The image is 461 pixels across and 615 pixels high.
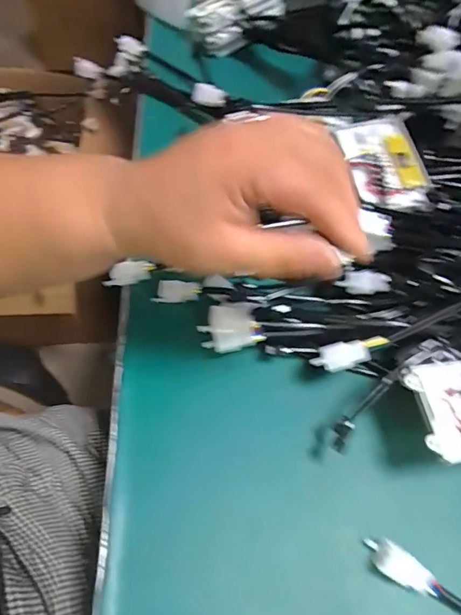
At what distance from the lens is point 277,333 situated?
1.050 ft

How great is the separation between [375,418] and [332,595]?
118mm

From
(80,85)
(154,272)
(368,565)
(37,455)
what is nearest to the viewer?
(368,565)

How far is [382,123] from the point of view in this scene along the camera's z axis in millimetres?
394

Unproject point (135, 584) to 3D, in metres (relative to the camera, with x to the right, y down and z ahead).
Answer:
(-0.061, 0.179, 0.271)

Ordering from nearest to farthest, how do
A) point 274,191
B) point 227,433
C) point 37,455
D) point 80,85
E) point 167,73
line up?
point 274,191 → point 227,433 → point 37,455 → point 167,73 → point 80,85

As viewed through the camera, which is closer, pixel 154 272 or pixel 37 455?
pixel 154 272

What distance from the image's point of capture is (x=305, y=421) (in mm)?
314

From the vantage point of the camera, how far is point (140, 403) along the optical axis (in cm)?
32.6

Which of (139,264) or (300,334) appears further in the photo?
(139,264)

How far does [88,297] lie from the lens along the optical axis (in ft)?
3.52

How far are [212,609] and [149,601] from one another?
1.58 inches

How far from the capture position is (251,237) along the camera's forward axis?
0.20 m

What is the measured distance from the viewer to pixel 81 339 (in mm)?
1171

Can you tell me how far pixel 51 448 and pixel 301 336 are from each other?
0.905ft

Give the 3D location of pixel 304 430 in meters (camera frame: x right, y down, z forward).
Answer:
(0.055, 0.091, 0.311)

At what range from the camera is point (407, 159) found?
370 mm

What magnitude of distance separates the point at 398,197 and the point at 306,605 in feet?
1.01

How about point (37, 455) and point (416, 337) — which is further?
point (37, 455)

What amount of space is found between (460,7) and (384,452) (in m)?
0.50

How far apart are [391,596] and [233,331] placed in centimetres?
19.3

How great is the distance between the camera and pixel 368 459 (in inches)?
11.79

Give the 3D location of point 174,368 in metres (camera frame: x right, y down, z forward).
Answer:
(-0.045, 0.049, 0.340)
